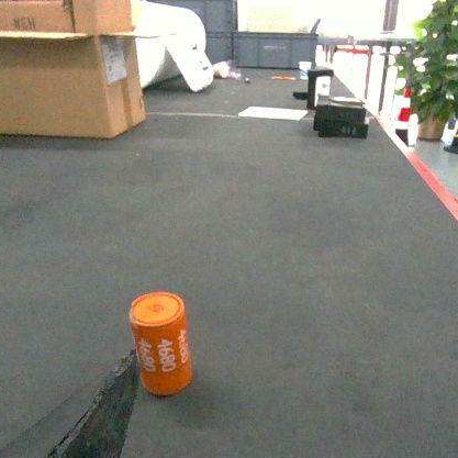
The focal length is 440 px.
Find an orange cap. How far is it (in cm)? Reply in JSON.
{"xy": [160, 342], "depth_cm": 35.4}
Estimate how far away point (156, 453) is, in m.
0.338
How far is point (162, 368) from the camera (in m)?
0.368
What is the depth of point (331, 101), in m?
1.229
